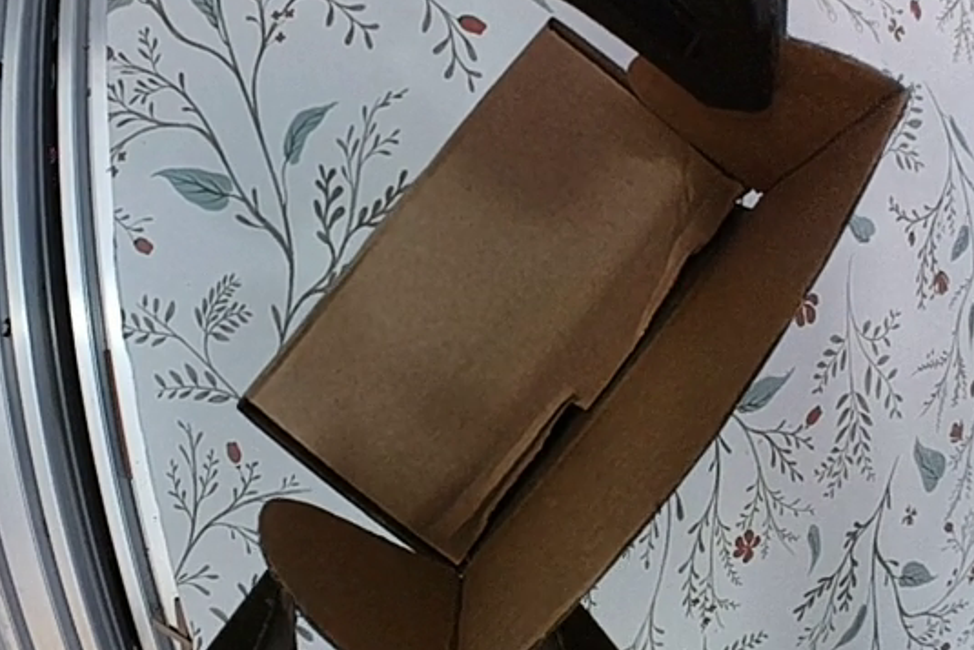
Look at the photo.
how far left right up down to get on the plain brown cardboard paper box at [508, 385]
In centimeters, please. Return JSON. Count left and down as positive.
=> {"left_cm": -2.1, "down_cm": -1.4}
Forward distance along the gripper's pointing direction, fingertips to the plain brown cardboard paper box at [508, 385] in centimeters? Return JSON.
=> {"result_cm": 4.0}
